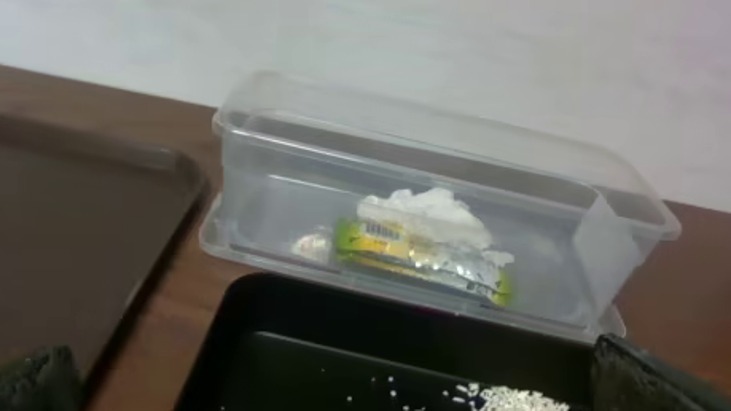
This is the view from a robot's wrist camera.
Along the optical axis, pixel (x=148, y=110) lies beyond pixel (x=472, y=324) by 24.4 cm.
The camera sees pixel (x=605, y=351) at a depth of 9.5 cm.
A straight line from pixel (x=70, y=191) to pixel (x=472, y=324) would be 32.2 cm long.
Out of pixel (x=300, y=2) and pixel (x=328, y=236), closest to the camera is pixel (x=328, y=236).
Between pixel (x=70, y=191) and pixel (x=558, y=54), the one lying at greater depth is pixel (x=558, y=54).
